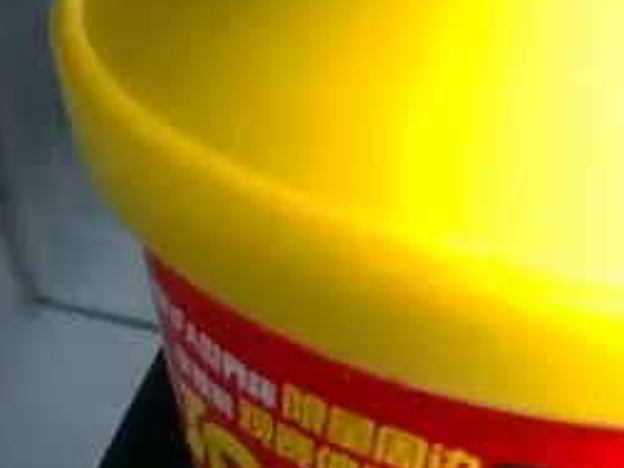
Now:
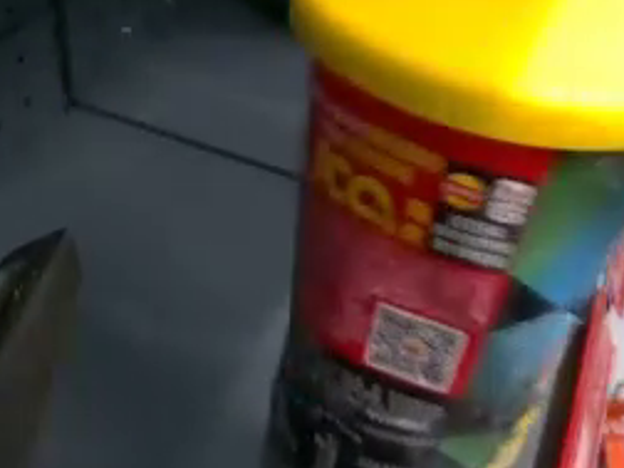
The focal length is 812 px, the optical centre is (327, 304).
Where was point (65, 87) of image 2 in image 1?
[24, 286]
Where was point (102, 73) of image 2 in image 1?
[62, 256]
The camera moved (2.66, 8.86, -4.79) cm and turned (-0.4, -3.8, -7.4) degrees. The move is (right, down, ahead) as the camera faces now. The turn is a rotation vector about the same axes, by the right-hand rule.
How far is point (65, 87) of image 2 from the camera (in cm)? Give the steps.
Same point in image 1: (24, 286)
Lens distortion: small
Corrected for the turn = (24, 286) rotated by (0.4, 3.8, 7.4) degrees = (89, 246)
Shift in y = 246 − 87 = 159 px
Pixels from centre = 246 − 304 = -58 px
Depth = (focal length × move down − pixels from centre × move ahead) ÷ shift = (812 × 8.86 − (-58) × (-4.79)) ÷ 159 = (7194.32 − 277.82) ÷ 159 = 6916.5 ÷ 159 = 43.5 cm
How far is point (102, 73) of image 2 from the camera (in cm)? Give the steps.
Same point in image 1: (62, 256)
Lens distortion: small
Corrected for the turn = (62, 256) rotated by (0.4, 3.8, 7.4) degrees = (129, 222)
Shift in y = 222 − 73 = 149 px
Pixels from centre = 222 − 304 = -82 px
Depth = (focal length × move down − pixels from centre × move ahead) ÷ shift = (812 × 8.86 − (-82) × (-4.79)) ÷ 149 = (7194.32 − 392.78) ÷ 149 = 6801.54 ÷ 149 = 45.6 cm
